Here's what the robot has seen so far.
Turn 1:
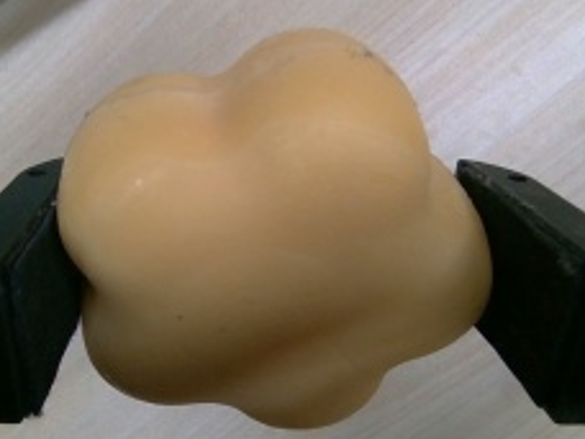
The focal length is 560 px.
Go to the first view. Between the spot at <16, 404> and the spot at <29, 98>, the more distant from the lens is the spot at <29, 98>.
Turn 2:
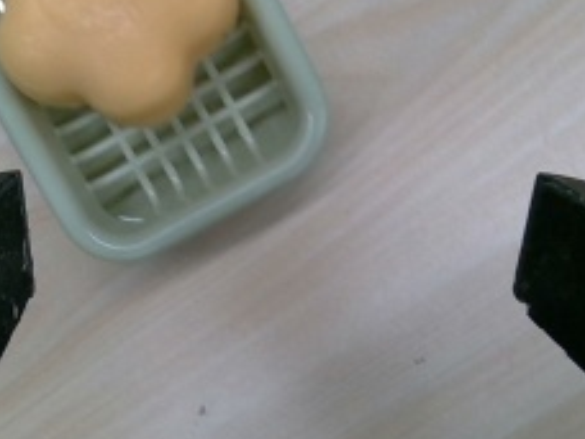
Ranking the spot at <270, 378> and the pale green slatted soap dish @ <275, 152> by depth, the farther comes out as the spot at <270, 378>.
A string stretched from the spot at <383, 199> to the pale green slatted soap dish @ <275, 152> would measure 5 centimeters.
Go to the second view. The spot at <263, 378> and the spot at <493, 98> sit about 12 centimeters from each other.
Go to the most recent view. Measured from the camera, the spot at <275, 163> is 16 centimeters away.
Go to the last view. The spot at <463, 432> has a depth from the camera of 21 centimeters.
